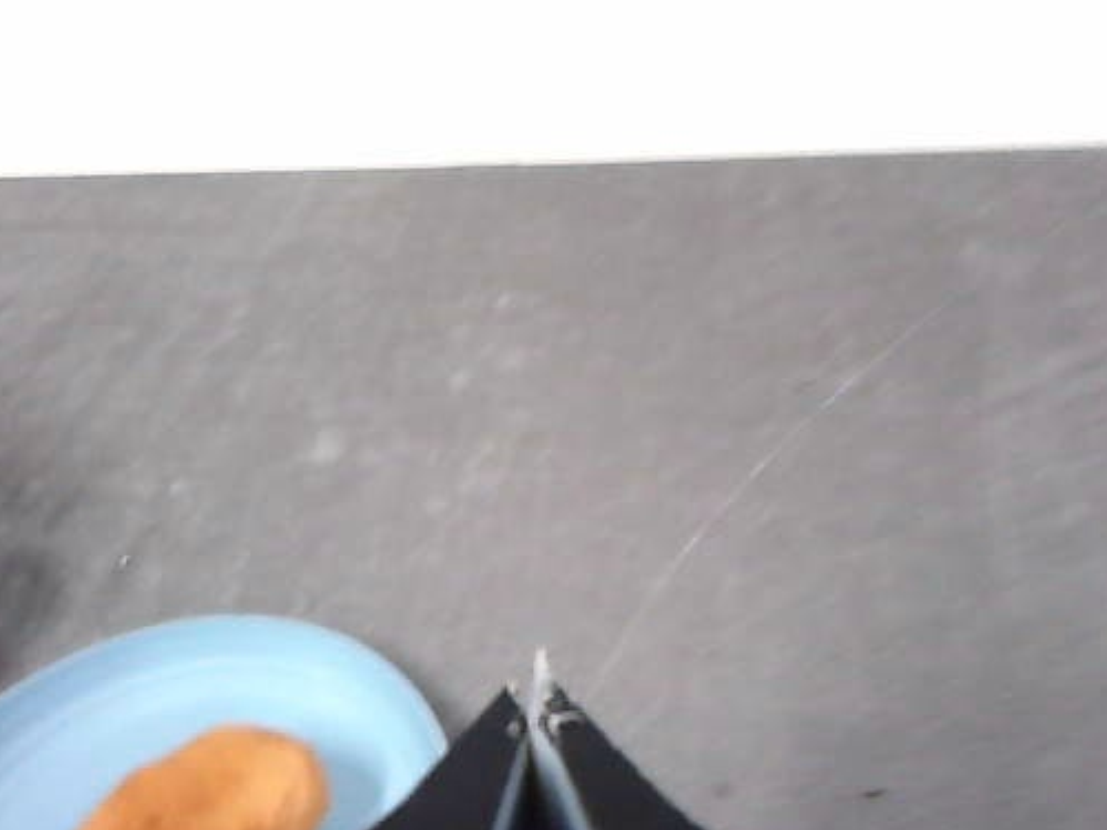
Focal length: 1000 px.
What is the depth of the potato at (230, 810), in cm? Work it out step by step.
Actual size ≈ 7.1 cm
Opposite edges: (89, 814), (328, 808)
Size in pixels = √((328 − 89)² + (814 − 808)²) = 239 px
Distance from the camera = focal length × actual size / size in pixels = 1000 × 7.1 / 239 = 29.7 cm
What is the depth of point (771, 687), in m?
0.389
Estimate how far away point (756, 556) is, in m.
0.438
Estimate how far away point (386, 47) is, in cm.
70.1
